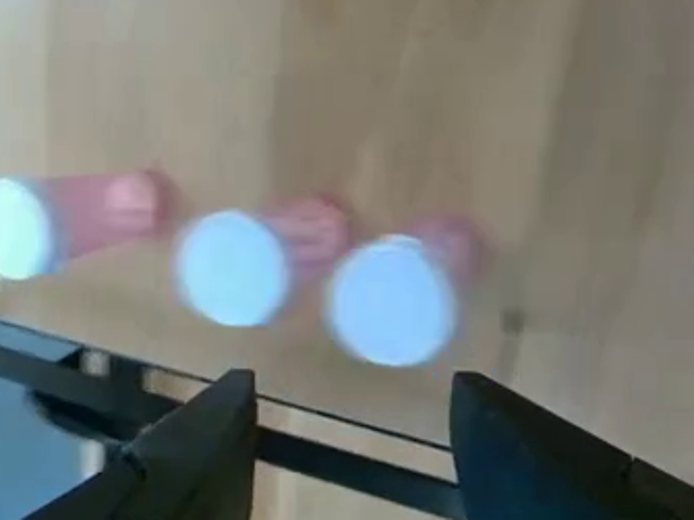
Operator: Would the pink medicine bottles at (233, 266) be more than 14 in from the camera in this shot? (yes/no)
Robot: No.
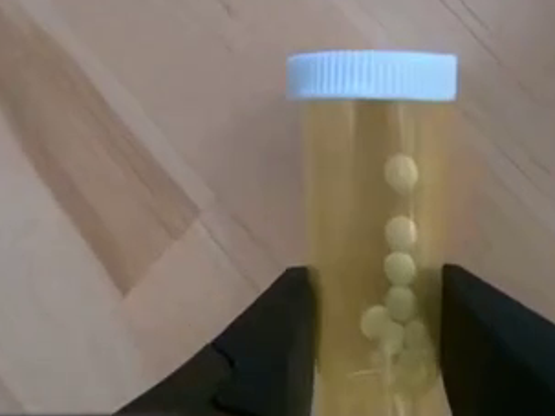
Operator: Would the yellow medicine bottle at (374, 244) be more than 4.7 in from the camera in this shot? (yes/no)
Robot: No.
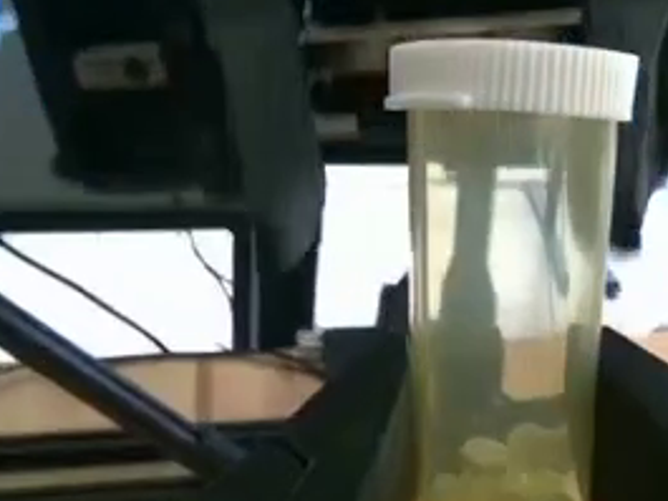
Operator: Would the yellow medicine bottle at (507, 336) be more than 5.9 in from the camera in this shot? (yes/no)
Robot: No.
